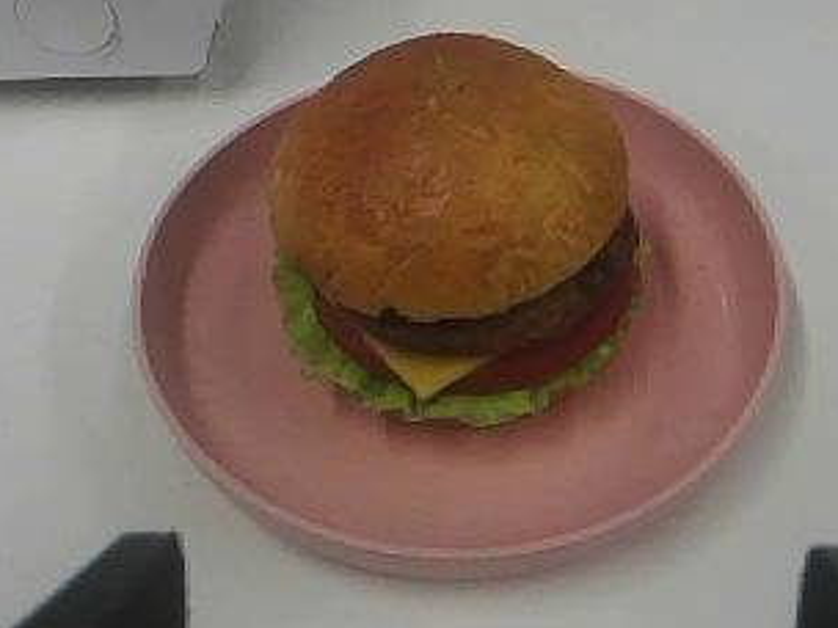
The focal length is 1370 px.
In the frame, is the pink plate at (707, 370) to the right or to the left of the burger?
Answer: right
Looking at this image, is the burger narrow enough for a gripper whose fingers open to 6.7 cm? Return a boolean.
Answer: false
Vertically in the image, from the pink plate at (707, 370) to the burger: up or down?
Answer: up
